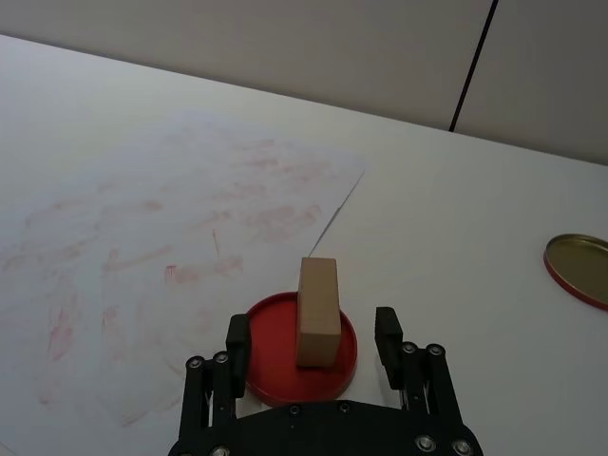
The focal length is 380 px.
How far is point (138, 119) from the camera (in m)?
0.373
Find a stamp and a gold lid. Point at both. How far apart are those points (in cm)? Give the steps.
Stamp: pixel (317, 310), depth ≈ 18.0 cm
Gold lid: pixel (579, 268), depth ≈ 25.8 cm
Offset across the image ≈ 18.6 cm
Depth offset = 25.8 − 18.0 = 7.8 cm
Distance = √(offset across the image² + depth offset²) = √(18.6² + 7.8²) = 20.2 cm
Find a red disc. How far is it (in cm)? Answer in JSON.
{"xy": [268, 366], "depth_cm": 19.8}
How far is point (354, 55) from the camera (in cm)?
37.7
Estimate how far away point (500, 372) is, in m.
0.206
